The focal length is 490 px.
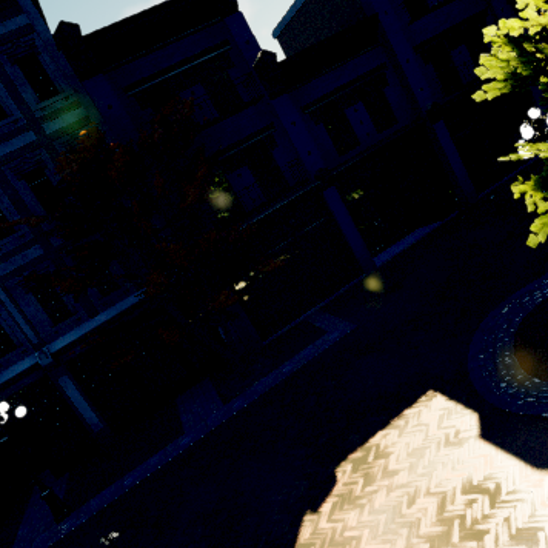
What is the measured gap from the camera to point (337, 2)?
62.5 ft

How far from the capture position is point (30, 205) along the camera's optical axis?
1537cm

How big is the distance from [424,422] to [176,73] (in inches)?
496

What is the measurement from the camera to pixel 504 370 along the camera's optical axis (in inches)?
363

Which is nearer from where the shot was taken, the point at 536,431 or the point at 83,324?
the point at 536,431

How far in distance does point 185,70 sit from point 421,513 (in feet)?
45.7

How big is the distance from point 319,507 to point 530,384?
4296mm

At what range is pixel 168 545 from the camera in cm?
1027

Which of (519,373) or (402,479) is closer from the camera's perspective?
(402,479)

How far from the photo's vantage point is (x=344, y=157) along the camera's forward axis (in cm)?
1755

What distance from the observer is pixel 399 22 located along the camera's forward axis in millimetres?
17689

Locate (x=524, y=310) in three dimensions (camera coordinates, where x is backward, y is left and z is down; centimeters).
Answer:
(-1063, -559, 79)

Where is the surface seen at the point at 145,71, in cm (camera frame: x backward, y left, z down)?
(-1547, 398, -640)

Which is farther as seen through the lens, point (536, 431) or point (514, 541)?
point (536, 431)

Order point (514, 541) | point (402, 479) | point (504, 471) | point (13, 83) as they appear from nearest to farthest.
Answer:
point (514, 541)
point (504, 471)
point (402, 479)
point (13, 83)

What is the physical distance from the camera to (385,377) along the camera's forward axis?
11.4m

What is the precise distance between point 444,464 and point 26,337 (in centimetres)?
1266

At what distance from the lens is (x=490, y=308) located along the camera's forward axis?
11.5m

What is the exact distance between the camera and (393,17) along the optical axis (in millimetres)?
17337

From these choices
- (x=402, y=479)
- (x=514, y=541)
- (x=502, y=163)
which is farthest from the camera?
(x=502, y=163)

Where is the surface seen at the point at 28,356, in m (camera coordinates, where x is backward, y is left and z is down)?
(-15.70, 7.37, 2.44)

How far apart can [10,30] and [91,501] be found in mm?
13455

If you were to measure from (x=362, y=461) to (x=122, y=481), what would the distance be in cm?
738
